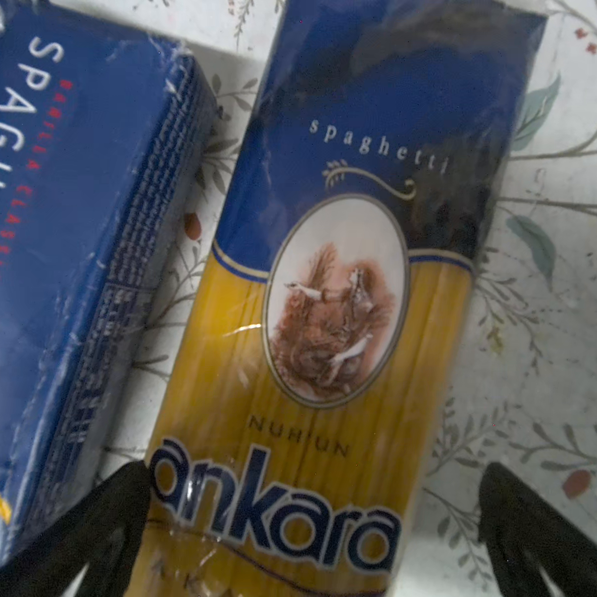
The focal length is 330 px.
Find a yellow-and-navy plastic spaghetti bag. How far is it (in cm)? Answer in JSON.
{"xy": [290, 444], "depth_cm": 9.1}
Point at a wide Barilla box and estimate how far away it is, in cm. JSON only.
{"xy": [15, 239], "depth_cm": 8.3}
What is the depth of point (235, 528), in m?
0.09
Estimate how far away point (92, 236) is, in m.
0.09
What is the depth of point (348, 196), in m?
0.10
